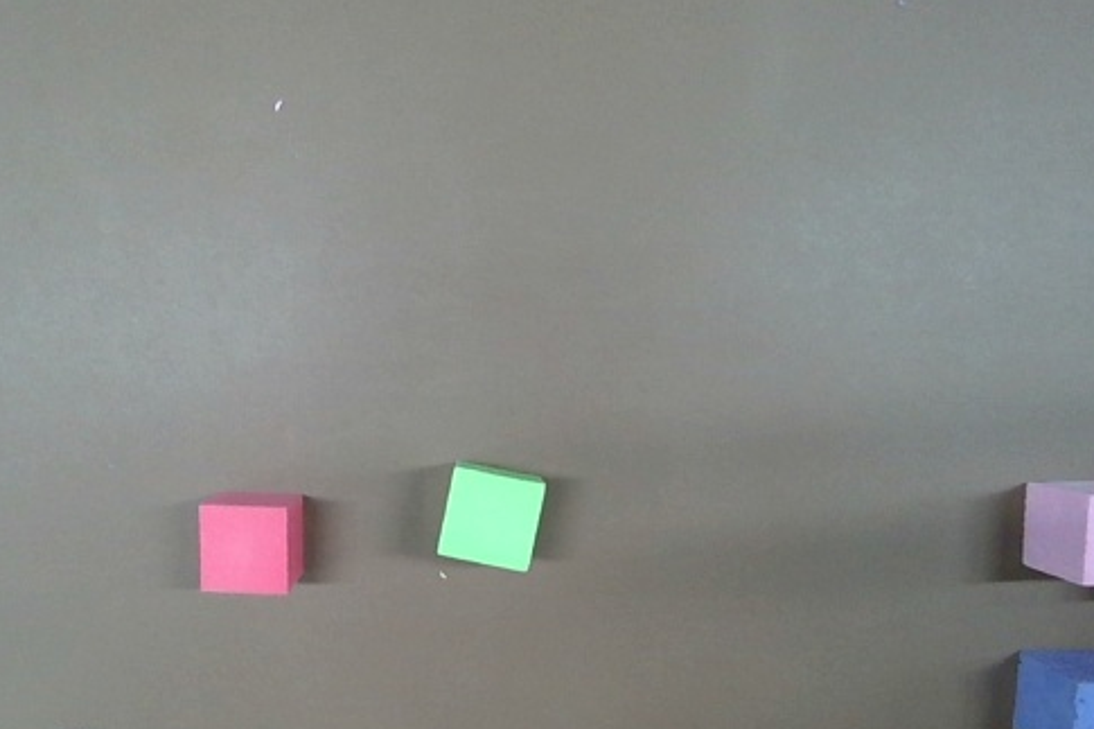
To put the green cube located at (x=492, y=508) where the purple block located at (x=1079, y=536) is, should it go right or left in the photo?
=> right
Taking the pink matte foam cube located at (x=251, y=531) as the fixed target, in which direction, right or left, must the purple block located at (x=1079, y=536) travel within the frame?
=> left
Is the green cube located at (x=492, y=508) too big across to fit between gripper fingers set to 4.4 centimeters?
=> Yes.
